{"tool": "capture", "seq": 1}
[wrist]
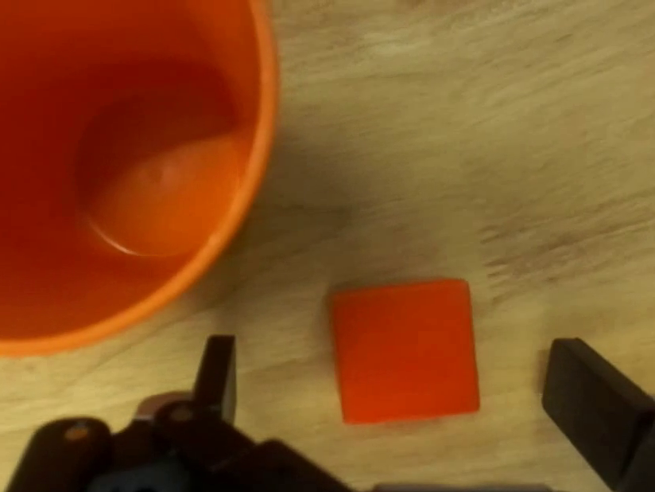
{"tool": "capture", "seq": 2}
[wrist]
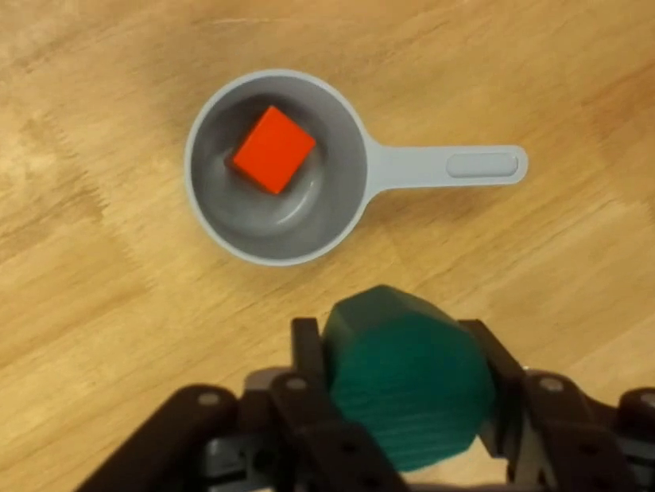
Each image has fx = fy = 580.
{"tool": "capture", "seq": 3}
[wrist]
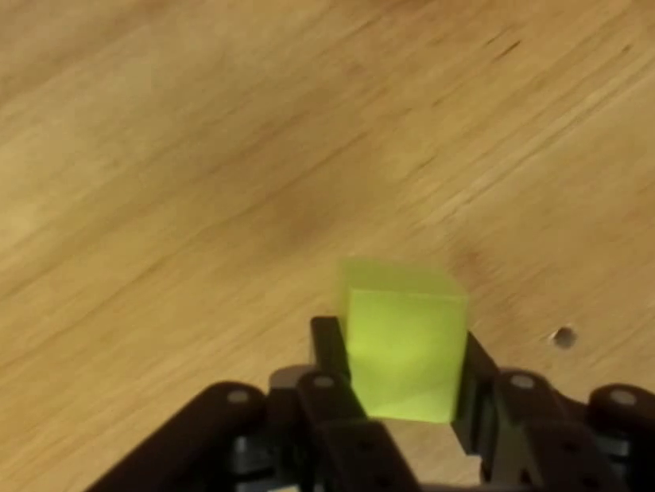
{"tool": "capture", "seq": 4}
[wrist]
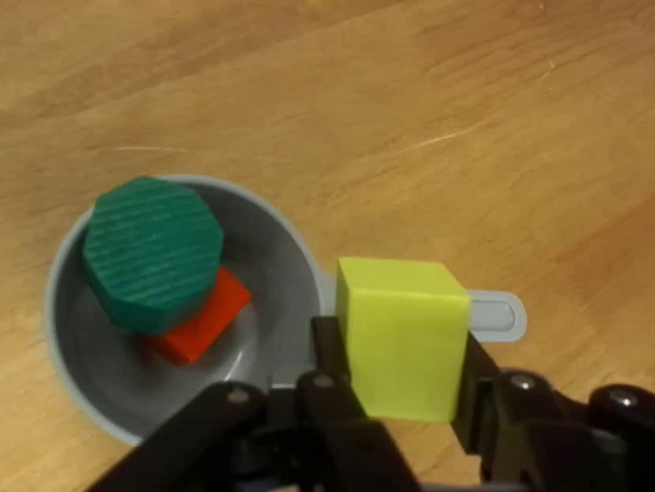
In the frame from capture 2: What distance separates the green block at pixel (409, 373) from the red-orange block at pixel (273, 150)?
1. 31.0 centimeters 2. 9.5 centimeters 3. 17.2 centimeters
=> 3
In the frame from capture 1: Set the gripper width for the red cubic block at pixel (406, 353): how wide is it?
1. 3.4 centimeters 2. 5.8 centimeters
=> 1
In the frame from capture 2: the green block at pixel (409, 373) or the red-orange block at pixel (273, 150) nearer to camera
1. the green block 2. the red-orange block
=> 1
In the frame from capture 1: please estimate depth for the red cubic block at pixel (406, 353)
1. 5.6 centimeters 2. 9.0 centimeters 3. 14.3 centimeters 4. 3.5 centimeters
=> 3
